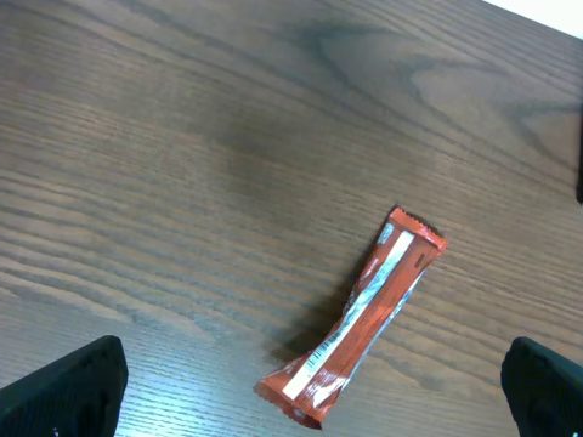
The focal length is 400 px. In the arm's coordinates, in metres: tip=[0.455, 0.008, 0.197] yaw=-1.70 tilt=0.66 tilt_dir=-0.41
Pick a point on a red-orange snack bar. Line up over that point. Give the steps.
Red-orange snack bar: at (304, 387)
Where the gripper would land: (254, 309)
Gap right in the picture ≈ 0.032 m
Gap up in the picture ≈ -0.048 m
Picture right, in the arm's axes = (cos(yaw), sin(yaw)) = (cos(-1.70), sin(-1.70)) = (-0.129, -0.992)
Picture up, in the arm's axes = (-sin(yaw), cos(yaw)) = (0.992, -0.129)
Move = gap right * picture right + gap up * picture up = 0.032 * (-0.129, -0.992) + (-0.048) * (0.992, -0.129) = (-0.052, -0.026) m
Goal = tip + move = (0.455, 0.008) + (-0.052, -0.026) = (0.403, -0.018) m
Distance to move = sqrt((-0.052)^2 + (-0.026)^2) = 0.058 m
Lined up before moving (within 0.02 m)? 0.058 >= 0.02, so no
